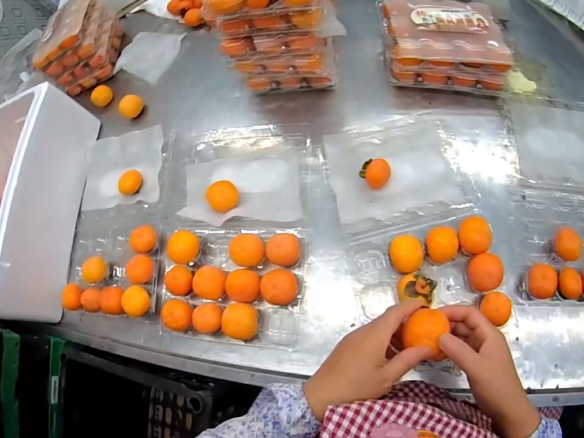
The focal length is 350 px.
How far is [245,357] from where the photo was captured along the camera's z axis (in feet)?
1.612

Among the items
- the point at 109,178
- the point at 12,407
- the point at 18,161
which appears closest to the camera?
the point at 12,407

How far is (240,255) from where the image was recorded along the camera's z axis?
0.500 metres

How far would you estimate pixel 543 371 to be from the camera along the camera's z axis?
398 millimetres

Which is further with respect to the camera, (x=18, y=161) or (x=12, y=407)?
(x=18, y=161)

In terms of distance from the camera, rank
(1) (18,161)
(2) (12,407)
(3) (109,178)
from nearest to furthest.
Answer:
(2) (12,407)
(1) (18,161)
(3) (109,178)

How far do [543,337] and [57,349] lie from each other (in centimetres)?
83.9

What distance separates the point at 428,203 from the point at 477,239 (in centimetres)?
9.3

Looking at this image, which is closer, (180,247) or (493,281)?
(493,281)

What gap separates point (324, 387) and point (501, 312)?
271 millimetres

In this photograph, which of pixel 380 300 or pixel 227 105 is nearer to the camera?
pixel 380 300

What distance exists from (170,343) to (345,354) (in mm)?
339

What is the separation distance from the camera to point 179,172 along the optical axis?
620 mm

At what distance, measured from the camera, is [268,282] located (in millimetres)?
483

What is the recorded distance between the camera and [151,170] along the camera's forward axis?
2.037ft

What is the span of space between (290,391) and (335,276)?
0.223 m

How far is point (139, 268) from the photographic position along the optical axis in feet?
1.794

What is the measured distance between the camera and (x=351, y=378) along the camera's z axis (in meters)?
0.301

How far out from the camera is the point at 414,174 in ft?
1.709

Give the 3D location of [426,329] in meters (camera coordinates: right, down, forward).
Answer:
(0.137, 0.105, 0.323)

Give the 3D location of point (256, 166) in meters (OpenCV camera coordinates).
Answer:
(-0.057, -0.088, 0.580)

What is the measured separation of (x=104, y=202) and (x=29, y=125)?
0.227m

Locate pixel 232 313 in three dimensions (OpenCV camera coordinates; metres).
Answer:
(-0.081, 0.130, 0.472)
